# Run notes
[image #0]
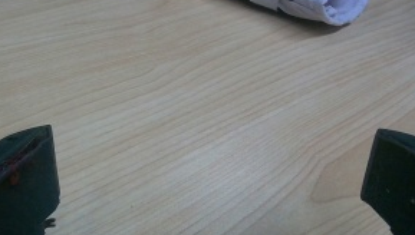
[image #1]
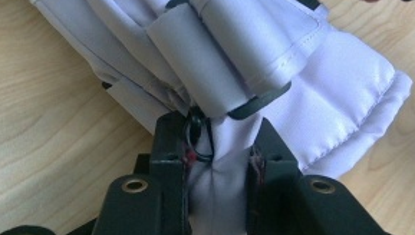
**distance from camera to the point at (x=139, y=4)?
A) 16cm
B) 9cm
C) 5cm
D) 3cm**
B

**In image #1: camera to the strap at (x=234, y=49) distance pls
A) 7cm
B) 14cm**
A

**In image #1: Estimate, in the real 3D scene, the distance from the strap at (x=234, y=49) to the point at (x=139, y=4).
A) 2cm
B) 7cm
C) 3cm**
C

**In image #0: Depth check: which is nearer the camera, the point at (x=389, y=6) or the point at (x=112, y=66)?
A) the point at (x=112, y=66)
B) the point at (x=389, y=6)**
A

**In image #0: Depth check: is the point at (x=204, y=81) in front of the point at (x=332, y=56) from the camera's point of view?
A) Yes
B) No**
A

